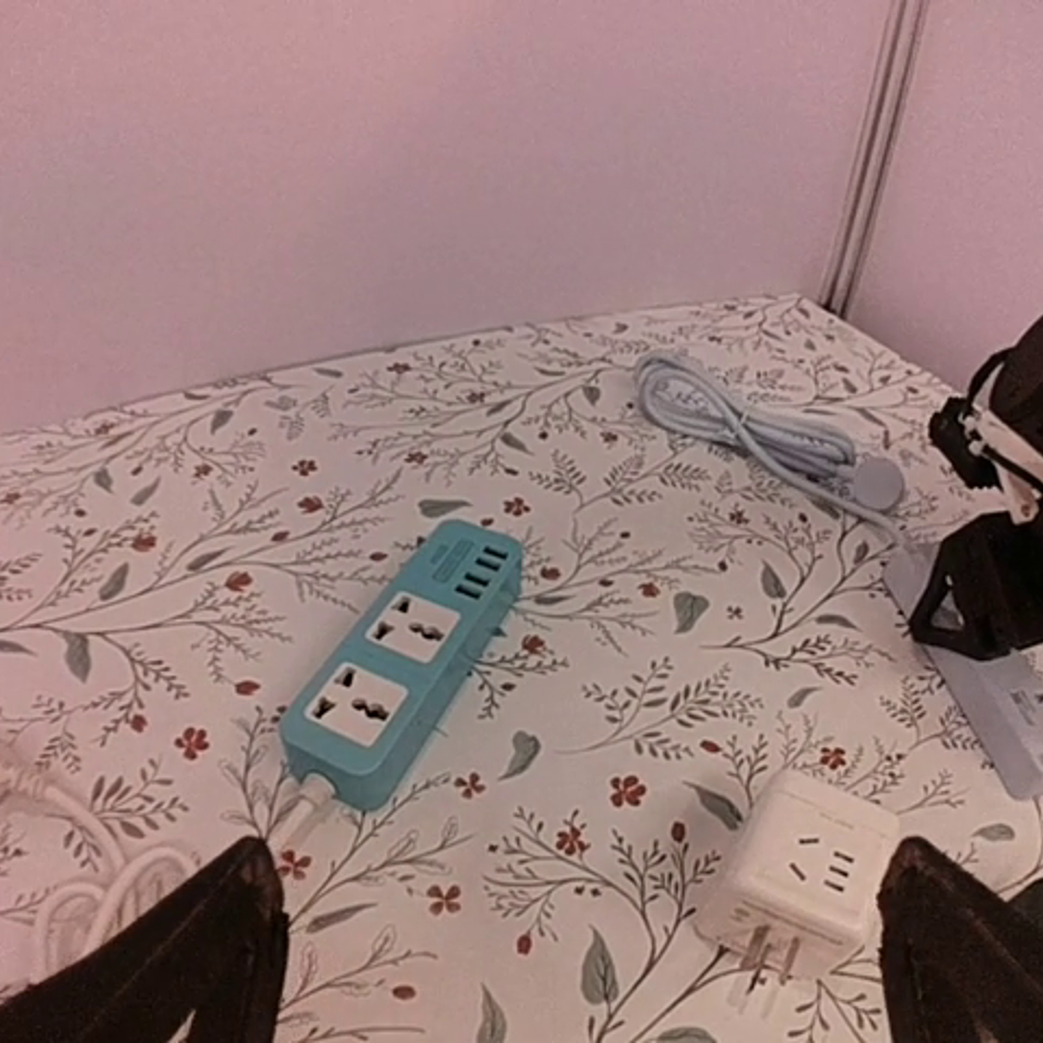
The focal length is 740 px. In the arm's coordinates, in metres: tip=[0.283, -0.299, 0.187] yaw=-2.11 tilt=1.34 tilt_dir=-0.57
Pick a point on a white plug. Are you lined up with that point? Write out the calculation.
White plug: at (792, 902)
Where the gripper would land if lowered straight down: below the image
Gap right in the image ≈ 0.089 m
Gap up in the image ≈ 0.051 m
Image right, in the arm's axes = (cos(yaw), sin(yaw)) = (cos(-2.11), sin(-2.11)) = (-0.513, -0.858)
Image up, in the arm's axes = (-sin(yaw), cos(yaw)) = (0.858, -0.513)
Move = gap right × image right + gap up × image up = 0.089 × (-0.513, -0.858) + 0.051 × (0.858, -0.513) = (-0.002, -0.103) m
Target = tip + move = (0.283, -0.299) + (-0.002, -0.103) = (0.281, -0.402) m
Length of the move = √((-0.002)² + (-0.103)²) = 0.103 m
Lined up (within 0.02 m)? 0.103 ≥ 0.02, so no
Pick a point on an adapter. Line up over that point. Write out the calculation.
Adapter: at (361, 718)
Where the gripper would land if lowered straight down: below the image
Gap right in the image ≈ -0.070 m
Gap up in the image ≈ 0.134 m
Image right, in the arm's axes = (cos(yaw), sin(yaw)) = (cos(-2.11), sin(-2.11)) = (-0.513, -0.858)
Image up, in the arm's axes = (-sin(yaw), cos(yaw)) = (0.858, -0.513)
Move = gap right × image right + gap up × image up = -0.070 × (-0.513, -0.858) + 0.134 × (0.858, -0.513) = (0.151, -0.009) m
Target = tip + move = (0.283, -0.299) + (0.151, -0.009) = (0.434, -0.308) m
Length of the move = √(0.151² + (-0.009)²) = 0.151 m
Lined up before the move (within 0.02 m)? 0.151 ≥ 0.02, so no
